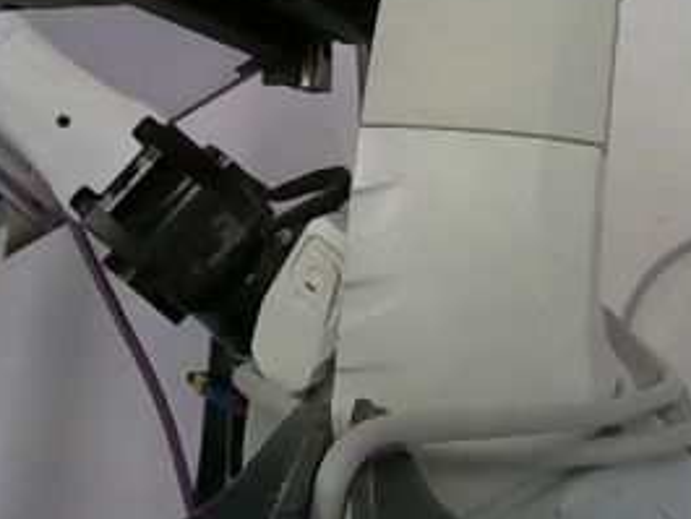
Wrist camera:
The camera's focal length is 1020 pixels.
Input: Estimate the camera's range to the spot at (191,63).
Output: 33.6 inches.
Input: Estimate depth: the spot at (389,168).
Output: 6.2 inches.
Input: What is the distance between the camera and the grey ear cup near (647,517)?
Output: 6.4 inches.
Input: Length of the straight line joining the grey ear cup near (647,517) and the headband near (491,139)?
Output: 2.6 inches.
